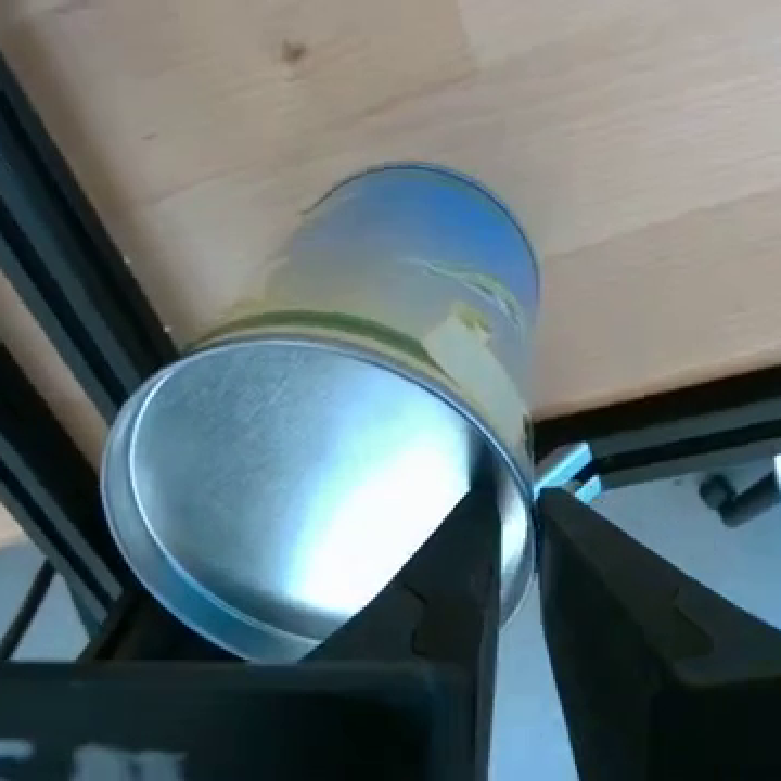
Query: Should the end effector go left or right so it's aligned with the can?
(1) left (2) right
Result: (1) left
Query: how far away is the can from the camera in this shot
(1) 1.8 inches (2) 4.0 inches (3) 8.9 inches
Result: (2) 4.0 inches
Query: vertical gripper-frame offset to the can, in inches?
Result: Up by 0.5 inches.
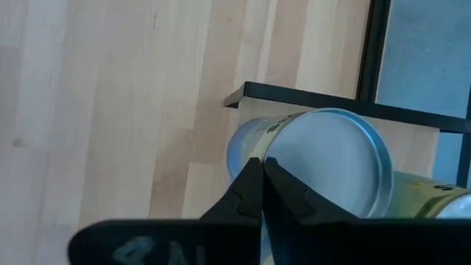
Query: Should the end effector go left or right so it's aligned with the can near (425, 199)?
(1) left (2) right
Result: (2) right
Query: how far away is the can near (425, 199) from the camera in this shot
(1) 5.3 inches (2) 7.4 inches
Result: (1) 5.3 inches
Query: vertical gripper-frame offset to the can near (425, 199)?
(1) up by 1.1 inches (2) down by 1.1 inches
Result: (2) down by 1.1 inches
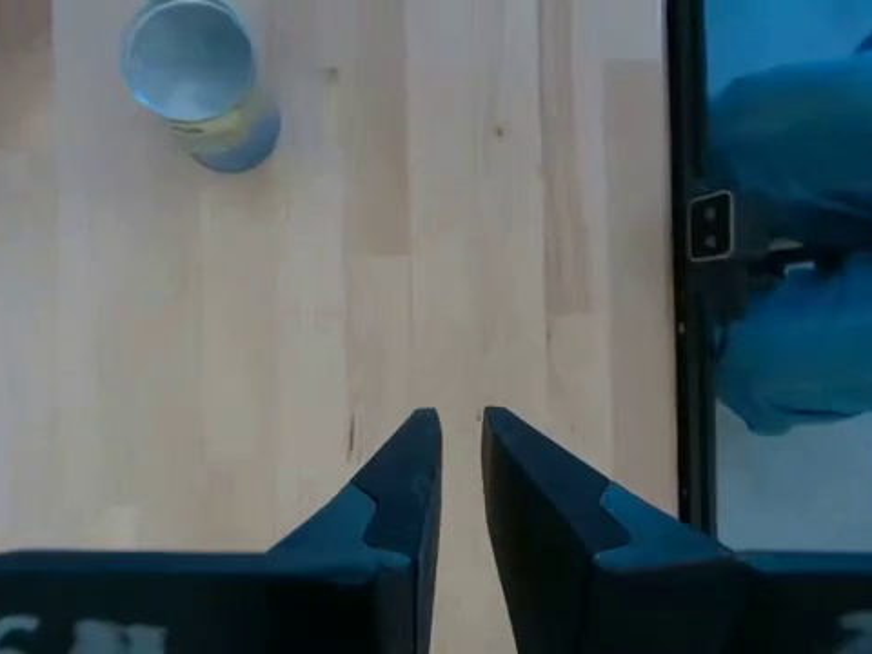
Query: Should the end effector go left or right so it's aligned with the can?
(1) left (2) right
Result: (1) left
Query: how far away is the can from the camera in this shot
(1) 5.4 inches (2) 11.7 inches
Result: (2) 11.7 inches
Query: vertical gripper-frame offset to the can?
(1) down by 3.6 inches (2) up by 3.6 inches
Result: (2) up by 3.6 inches
